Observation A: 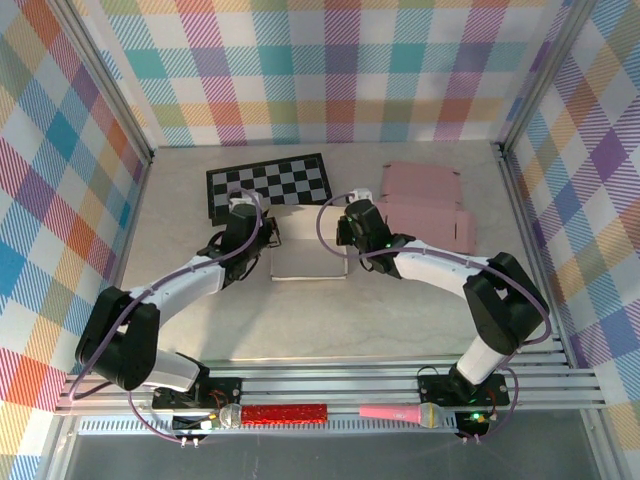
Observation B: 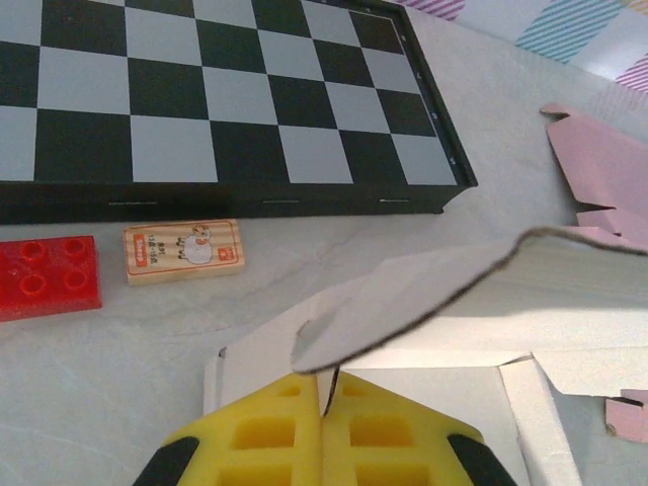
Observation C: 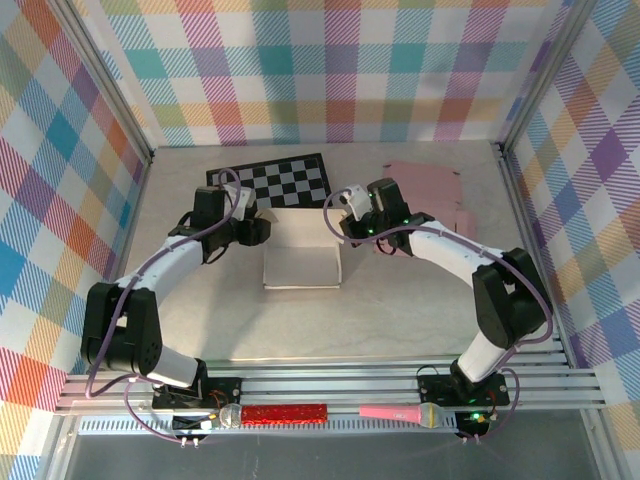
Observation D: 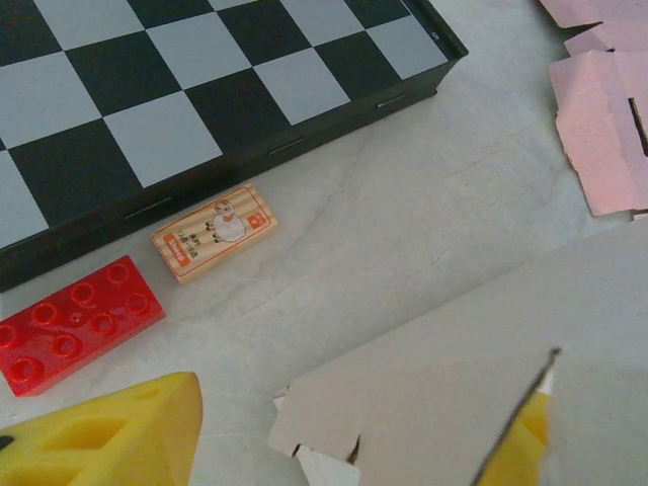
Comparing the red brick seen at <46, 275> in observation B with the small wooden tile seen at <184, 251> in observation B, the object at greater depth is the small wooden tile.
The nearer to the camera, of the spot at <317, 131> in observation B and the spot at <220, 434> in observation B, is the spot at <220, 434> in observation B.
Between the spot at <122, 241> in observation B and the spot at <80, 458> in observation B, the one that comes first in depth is the spot at <80, 458> in observation B.
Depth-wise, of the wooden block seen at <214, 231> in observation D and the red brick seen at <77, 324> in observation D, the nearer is the red brick.
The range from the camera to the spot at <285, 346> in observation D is 8.2 in.
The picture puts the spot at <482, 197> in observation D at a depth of 10.8 in.
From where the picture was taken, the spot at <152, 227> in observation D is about 8.2 in away.
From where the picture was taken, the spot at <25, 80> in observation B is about 7.4 in away.
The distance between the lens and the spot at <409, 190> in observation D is 10.2 in.
